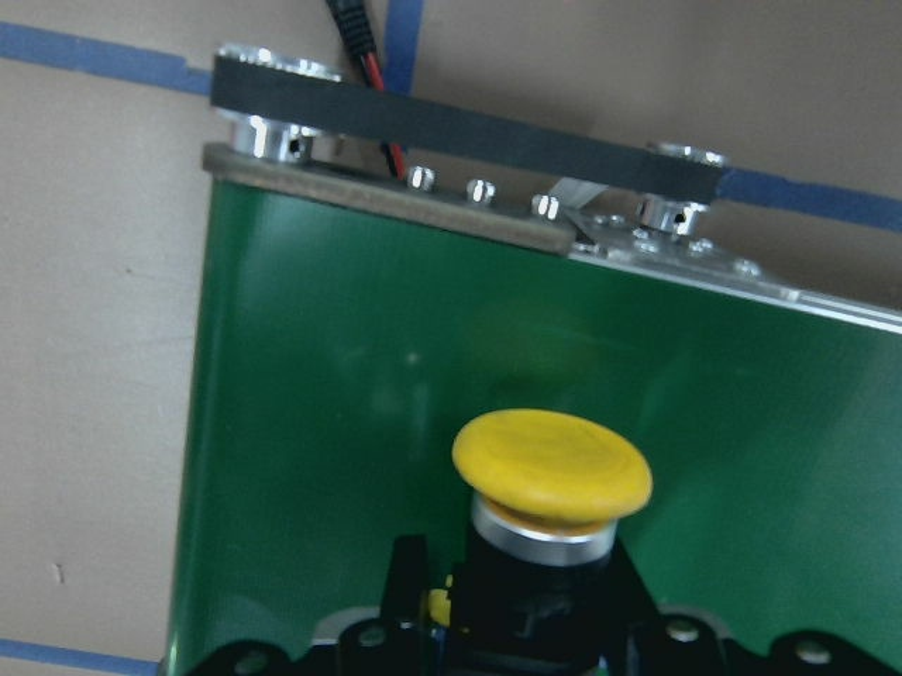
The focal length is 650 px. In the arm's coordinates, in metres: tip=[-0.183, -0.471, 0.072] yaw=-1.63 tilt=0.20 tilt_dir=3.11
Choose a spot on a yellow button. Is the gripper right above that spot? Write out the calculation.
Yellow button: pixel (558, 472)
Where the gripper would land: (503, 553)
Offset right in the picture: about 0.009 m
Offset up in the picture: about 0.041 m
Picture right, in the arm's axes = (cos(yaw), sin(yaw)) = (cos(-1.63), sin(-1.63)) = (-0.059, -0.998)
Picture up, in the arm's axes = (-sin(yaw), cos(yaw)) = (0.998, -0.059)
Move = offset right * picture right + offset up * picture up = 0.009 * (-0.059, -0.998) + 0.041 * (0.998, -0.059) = (0.040, -0.011) m
New position = tip + move = (-0.183, -0.471) + (0.040, -0.011) = (-0.143, -0.482) m
Length of the move = sqrt(0.040^2 + (-0.011)^2) = 0.041 m
Lined up (within 0.02 m)? 0.041 >= 0.02, so no
